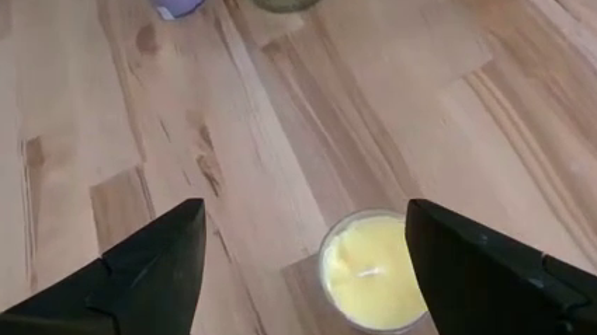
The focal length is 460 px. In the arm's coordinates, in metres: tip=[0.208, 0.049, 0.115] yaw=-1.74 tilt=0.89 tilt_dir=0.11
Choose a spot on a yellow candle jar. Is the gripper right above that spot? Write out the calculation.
Yellow candle jar: pixel (371, 271)
Where the gripper would land: (373, 286)
Error right in the image ≈ 0.000 m
Error up in the image ≈ 0.006 m
Image right, in the arm's axes = (cos(yaw), sin(yaw)) = (cos(-1.74), sin(-1.74)) = (-0.168, -0.986)
Image up, in the arm's axes = (-sin(yaw), cos(yaw)) = (0.986, -0.168)
Move = error right * image right + error up * image up = 0.000 * (-0.168, -0.986) + 0.006 * (0.986, -0.168) = (0.006, -0.001) m
Goal = tip + move = (0.208, 0.049) + (0.006, -0.001) = (0.214, 0.048) m
Distance to move = sqrt(0.006^2 + (-0.001)^2) = 0.006 m
Lined up (within 0.02 m)? 0.006 < 0.02, so yes
